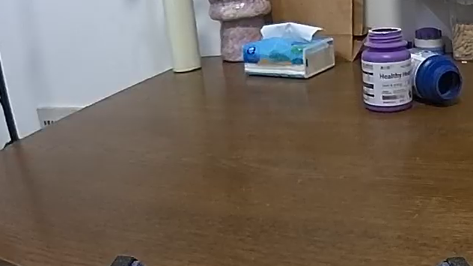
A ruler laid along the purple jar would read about 103 mm.
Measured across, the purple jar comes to 59 mm.
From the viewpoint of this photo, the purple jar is 545 mm away.
